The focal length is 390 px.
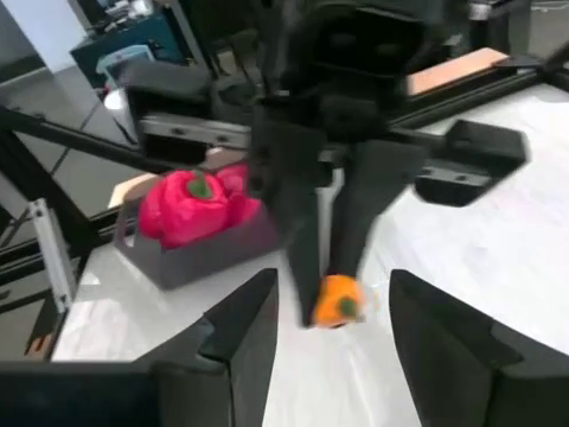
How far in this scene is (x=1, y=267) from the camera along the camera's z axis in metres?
0.609

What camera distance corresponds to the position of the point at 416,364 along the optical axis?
0.278 ft

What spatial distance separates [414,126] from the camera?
0.556 meters

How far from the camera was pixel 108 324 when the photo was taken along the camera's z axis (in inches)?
17.80

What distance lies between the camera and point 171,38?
2.193 metres

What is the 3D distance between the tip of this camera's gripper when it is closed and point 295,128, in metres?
0.075

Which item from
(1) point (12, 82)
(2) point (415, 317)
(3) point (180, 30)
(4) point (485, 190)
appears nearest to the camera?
(2) point (415, 317)

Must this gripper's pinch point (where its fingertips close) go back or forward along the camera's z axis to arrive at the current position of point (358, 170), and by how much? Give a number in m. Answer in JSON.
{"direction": "forward", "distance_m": 0.057}

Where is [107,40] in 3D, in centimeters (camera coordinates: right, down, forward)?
(-98.2, -95.8, 217.5)

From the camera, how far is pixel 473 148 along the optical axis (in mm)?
177

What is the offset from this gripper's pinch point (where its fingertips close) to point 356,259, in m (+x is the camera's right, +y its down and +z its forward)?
(0.014, 0.000, 0.050)

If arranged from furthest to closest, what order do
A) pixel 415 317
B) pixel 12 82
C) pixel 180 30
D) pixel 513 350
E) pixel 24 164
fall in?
pixel 12 82
pixel 180 30
pixel 24 164
pixel 415 317
pixel 513 350

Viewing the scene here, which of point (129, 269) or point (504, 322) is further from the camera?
point (129, 269)

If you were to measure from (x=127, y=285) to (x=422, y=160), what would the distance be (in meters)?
0.434

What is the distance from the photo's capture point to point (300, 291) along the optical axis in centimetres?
15.5

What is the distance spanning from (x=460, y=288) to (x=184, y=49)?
227.4cm

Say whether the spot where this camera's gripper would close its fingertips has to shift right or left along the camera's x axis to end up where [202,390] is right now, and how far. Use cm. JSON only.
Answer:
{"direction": "left", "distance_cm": 2.5}

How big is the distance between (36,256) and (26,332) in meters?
1.639

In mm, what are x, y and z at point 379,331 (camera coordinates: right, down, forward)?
(84, 104, 334)

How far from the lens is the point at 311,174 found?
0.535ft

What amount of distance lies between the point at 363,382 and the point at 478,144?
0.702ft

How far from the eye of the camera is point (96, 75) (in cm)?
227.4

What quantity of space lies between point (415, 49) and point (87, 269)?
53.8cm

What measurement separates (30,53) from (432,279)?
17.995ft

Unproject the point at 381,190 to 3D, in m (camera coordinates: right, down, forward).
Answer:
(0.042, -0.010, 0.167)

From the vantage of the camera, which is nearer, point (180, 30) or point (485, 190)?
point (485, 190)

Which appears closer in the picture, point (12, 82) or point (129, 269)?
point (129, 269)
